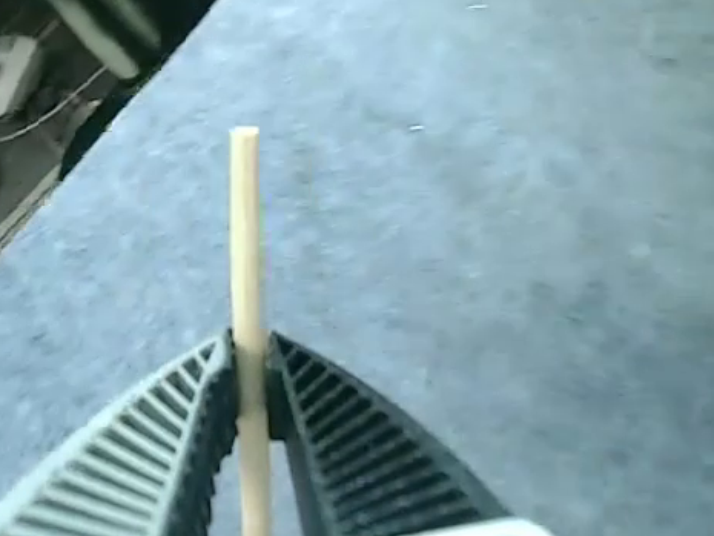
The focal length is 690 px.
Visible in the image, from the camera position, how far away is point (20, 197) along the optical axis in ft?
3.842

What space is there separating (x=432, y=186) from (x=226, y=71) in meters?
0.113

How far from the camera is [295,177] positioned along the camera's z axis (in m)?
0.303

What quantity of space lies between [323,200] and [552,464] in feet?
0.448

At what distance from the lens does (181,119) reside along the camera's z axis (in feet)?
1.048

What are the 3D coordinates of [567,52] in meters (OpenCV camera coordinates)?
(0.086, -0.089, 0.289)

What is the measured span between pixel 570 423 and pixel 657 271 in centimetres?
6.5

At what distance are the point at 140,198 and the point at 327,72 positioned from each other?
105 millimetres

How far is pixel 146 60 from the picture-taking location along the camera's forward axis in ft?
3.417

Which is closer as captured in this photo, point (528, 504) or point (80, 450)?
point (80, 450)

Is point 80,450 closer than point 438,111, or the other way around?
point 80,450

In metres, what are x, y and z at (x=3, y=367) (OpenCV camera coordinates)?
(-0.166, 0.047, 0.319)

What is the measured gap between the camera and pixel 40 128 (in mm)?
1185

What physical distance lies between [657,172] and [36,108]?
1172mm

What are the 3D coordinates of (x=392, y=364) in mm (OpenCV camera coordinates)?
(14, 39, 281)

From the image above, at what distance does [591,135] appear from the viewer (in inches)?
11.08

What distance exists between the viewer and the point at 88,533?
0.267ft

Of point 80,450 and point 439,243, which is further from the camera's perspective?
point 439,243

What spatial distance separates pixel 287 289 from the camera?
0.295 meters

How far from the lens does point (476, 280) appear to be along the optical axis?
28.0cm
